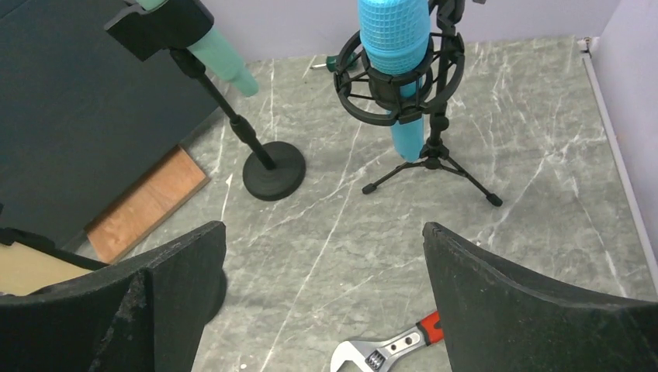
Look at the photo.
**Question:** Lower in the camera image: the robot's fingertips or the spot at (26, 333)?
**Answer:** The spot at (26, 333).

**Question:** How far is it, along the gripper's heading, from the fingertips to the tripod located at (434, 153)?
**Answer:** Roughly 10.1 inches.

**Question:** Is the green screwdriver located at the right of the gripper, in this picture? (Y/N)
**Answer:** Y.

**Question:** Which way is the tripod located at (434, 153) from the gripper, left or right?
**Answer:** Right.

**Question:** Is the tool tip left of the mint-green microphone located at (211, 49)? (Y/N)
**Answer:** N.

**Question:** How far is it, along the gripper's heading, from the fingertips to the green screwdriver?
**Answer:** Roughly 6.6 inches.

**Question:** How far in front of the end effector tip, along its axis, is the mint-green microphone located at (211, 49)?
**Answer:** Roughly 8.7 inches.

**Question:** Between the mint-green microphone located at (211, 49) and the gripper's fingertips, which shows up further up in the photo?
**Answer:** The mint-green microphone located at (211, 49).

